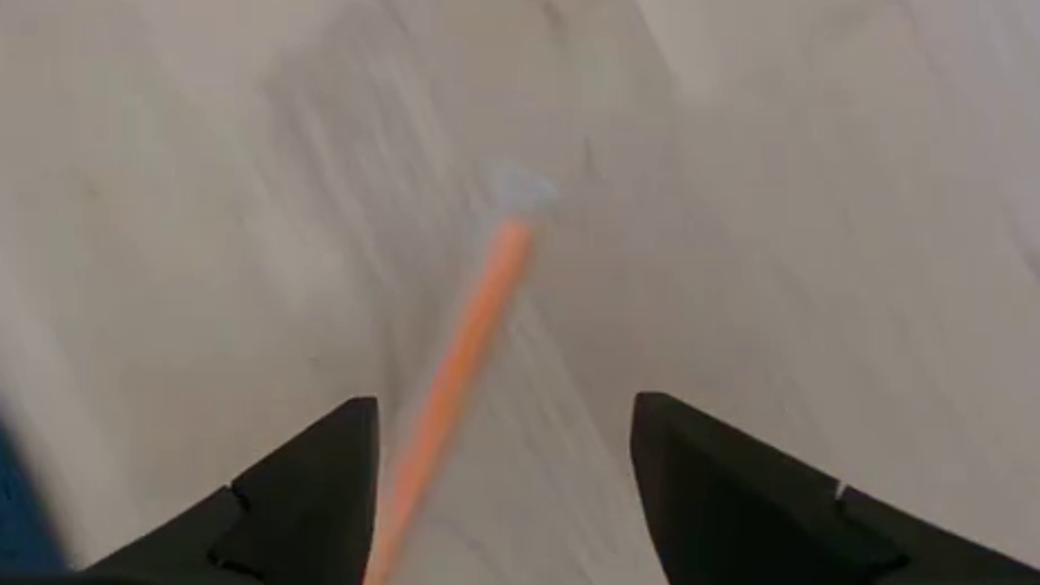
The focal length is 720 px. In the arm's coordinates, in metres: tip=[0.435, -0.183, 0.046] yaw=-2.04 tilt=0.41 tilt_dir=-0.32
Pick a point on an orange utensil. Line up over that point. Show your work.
Orange utensil: pixel (454, 376)
Spot straight below the gripper: (497, 397)
Offset right in the picture: about -0.009 m
Offset up in the picture: about 0.004 m
Picture right, in the arm's axes = (cos(yaw), sin(yaw)) = (cos(-2.04), sin(-2.04)) = (-0.452, -0.892)
Picture up, in the arm's axes = (-sin(yaw), cos(yaw)) = (0.892, -0.452)
Move = offset right * picture right + offset up * picture up = -0.009 * (-0.452, -0.892) + 0.004 * (0.892, -0.452) = (0.008, 0.006) m
Goal = tip + move = (0.435, -0.183) + (0.008, 0.006) = (0.443, -0.177) m
Distance to move = sqrt(0.008^2 + 0.006^2) = 0.010 m
Lined up before moving (within 0.02 m)? 0.010 < 0.02, so yes
